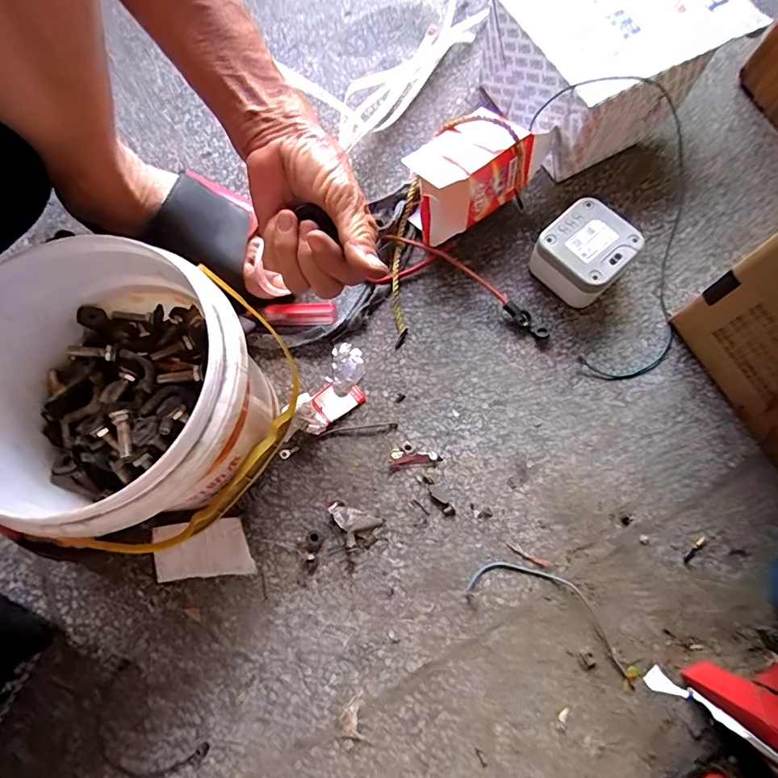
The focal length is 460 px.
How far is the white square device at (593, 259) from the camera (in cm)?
41.9
